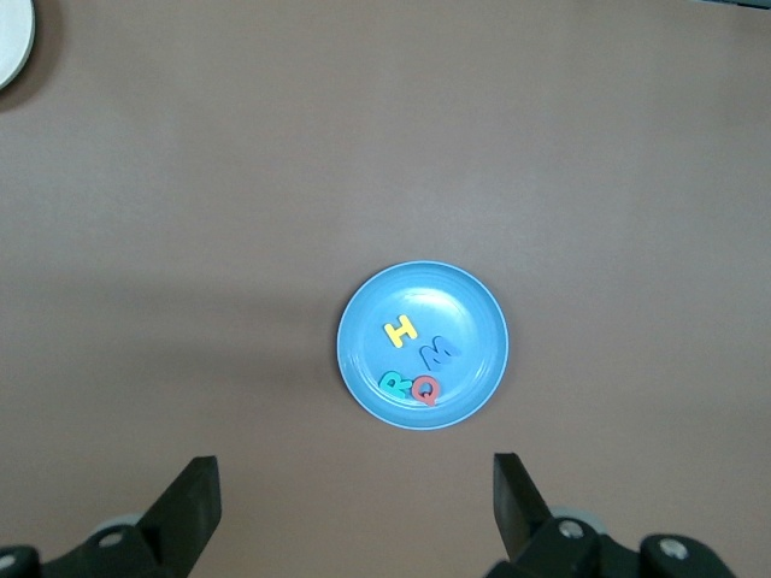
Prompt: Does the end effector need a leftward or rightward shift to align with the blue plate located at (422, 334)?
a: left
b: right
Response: b

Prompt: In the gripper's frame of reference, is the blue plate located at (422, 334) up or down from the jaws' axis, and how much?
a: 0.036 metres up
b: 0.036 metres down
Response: b

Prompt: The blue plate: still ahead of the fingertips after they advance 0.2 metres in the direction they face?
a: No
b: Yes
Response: b

